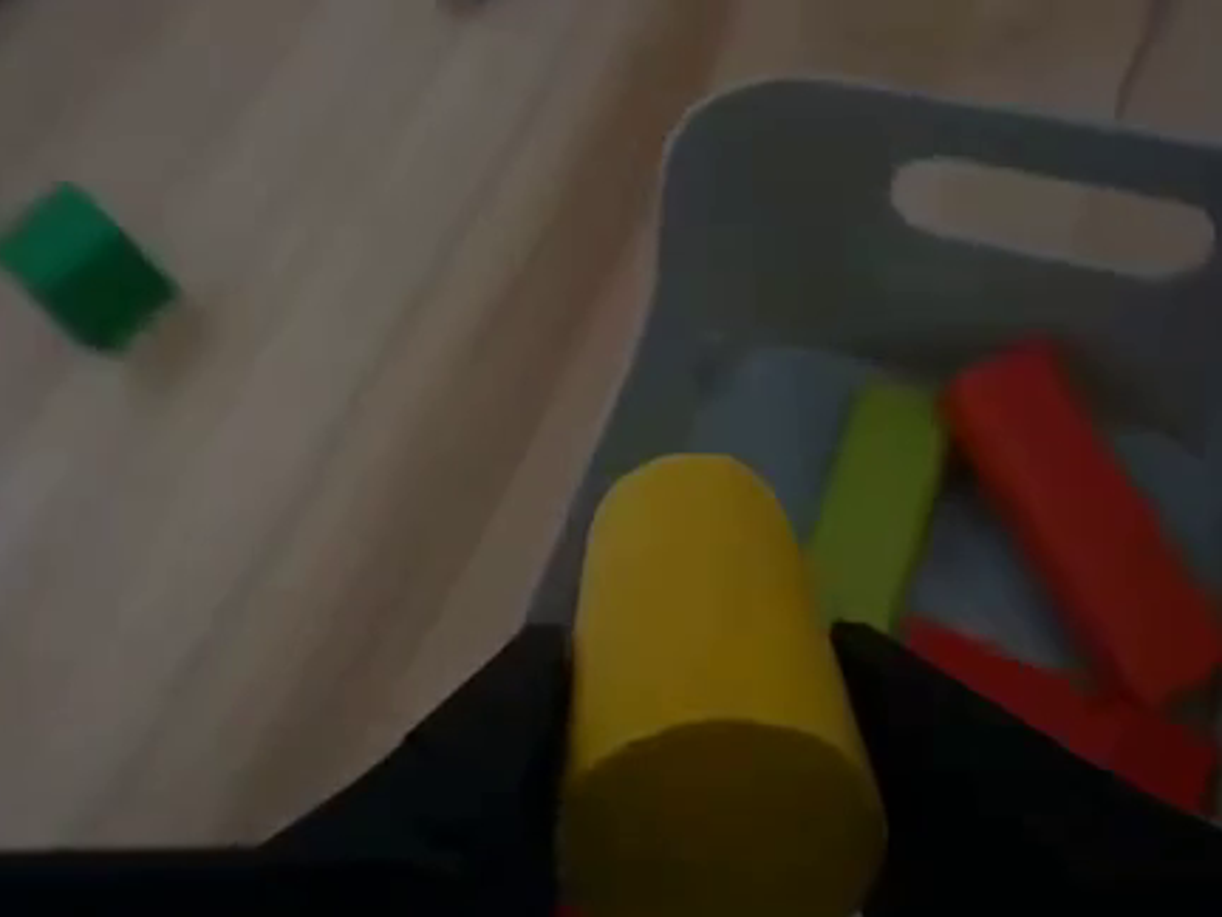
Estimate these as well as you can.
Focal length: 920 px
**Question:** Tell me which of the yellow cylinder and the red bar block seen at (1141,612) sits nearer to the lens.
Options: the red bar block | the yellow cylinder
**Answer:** the yellow cylinder

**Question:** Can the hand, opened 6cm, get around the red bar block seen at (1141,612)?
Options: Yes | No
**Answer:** Yes

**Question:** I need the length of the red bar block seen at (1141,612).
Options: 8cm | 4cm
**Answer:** 8cm

